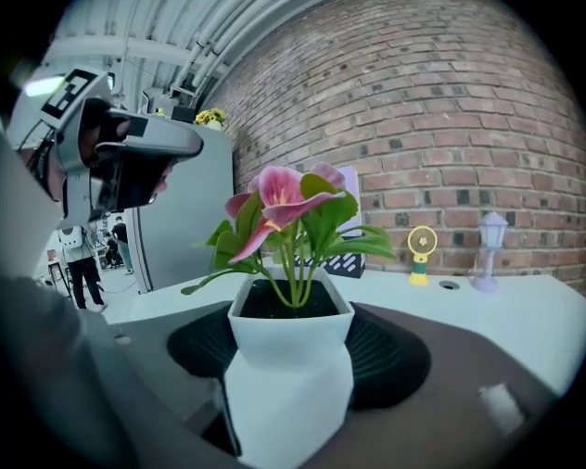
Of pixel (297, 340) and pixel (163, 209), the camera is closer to pixel (297, 340).
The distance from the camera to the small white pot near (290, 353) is 0.063 meters.
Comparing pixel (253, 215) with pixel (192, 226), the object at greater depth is pixel (192, 226).
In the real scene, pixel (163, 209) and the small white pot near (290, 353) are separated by 0.759 meters, point to point.
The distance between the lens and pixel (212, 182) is 0.680 meters.
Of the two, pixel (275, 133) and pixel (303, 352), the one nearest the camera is pixel (303, 352).
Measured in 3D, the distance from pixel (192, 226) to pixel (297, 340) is 0.765 meters.
